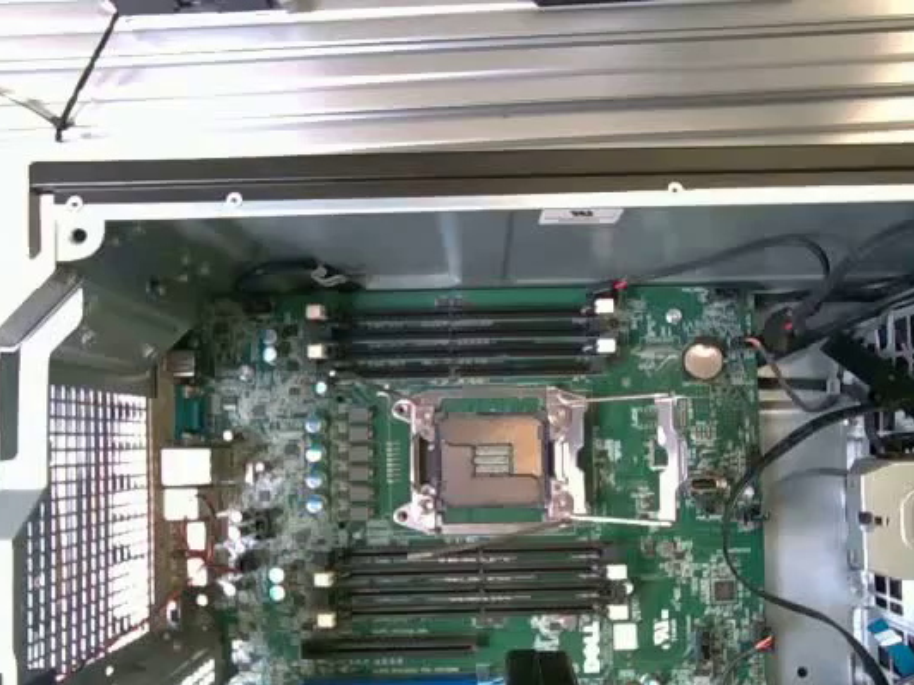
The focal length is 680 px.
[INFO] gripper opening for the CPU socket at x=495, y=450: 87 mm
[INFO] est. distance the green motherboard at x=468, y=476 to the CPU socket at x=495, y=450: 20 mm
